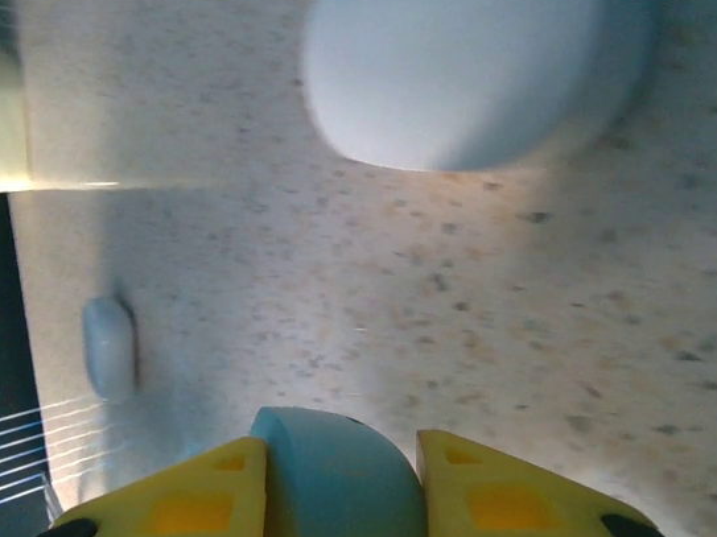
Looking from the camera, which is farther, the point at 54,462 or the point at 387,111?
the point at 54,462

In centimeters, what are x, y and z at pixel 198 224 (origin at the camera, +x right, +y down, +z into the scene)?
(-6.5, -1.8, 20.6)

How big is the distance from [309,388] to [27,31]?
0.394 m

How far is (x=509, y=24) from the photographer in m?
0.068

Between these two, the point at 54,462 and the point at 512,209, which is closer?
the point at 512,209

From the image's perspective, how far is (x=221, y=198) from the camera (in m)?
0.189

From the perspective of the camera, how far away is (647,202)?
0.274 ft

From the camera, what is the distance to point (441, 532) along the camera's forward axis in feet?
0.207

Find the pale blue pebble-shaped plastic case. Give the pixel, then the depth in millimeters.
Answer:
[336, 445], 87 millimeters

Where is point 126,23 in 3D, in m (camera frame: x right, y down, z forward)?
(-0.108, -0.114, 0.235)

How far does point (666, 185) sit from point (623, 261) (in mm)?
14

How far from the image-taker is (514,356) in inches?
4.17

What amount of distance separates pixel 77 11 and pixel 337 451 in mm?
310

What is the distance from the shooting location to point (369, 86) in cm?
8.9

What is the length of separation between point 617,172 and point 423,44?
1.51 inches

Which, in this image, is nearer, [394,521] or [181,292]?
[394,521]

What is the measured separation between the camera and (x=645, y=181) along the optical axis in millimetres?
84

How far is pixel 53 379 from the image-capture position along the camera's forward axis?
0.509m
